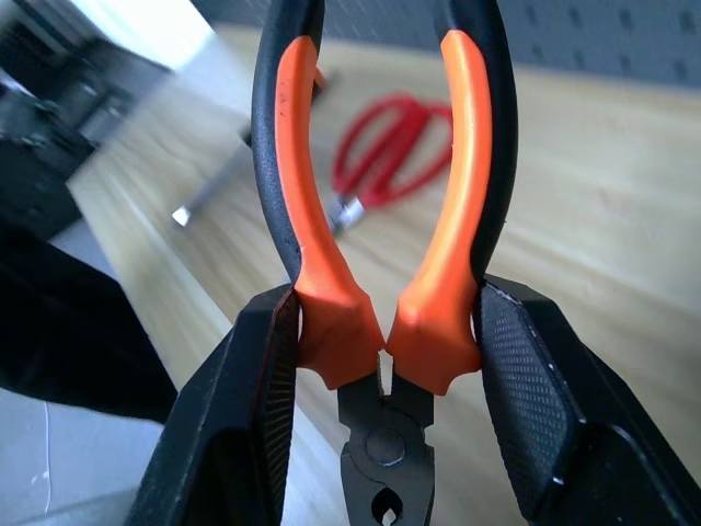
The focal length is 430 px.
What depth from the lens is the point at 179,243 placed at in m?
0.37

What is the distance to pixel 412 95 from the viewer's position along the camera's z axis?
0.998 feet

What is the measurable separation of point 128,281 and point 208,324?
0.13m

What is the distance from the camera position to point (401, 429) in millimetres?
91

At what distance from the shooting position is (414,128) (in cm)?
27.8

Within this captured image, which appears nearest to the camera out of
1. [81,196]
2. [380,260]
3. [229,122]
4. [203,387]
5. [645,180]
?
[203,387]

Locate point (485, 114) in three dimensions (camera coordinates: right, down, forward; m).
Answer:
(0.028, -0.029, 0.086)

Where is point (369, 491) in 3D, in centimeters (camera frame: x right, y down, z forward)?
(0.5, 4.9, 9.2)

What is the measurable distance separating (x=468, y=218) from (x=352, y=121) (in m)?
0.26

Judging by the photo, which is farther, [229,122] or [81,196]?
[81,196]

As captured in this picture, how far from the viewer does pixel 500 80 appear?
8.6 cm

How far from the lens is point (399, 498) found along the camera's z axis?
90 mm

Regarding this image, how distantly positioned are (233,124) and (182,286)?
0.620 feet

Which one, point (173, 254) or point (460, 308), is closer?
point (460, 308)

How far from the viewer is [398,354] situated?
0.09 metres

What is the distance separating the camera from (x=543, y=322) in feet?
0.23

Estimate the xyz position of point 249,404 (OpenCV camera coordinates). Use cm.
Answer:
(-1.4, 2.0, 6.1)

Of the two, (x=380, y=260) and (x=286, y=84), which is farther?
(x=380, y=260)

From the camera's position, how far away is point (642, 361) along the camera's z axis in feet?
0.52

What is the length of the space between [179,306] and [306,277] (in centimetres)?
26.4

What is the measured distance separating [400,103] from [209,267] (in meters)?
0.19

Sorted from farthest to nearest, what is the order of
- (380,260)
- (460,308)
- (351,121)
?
(351,121) → (380,260) → (460,308)

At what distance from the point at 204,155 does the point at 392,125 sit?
0.23m
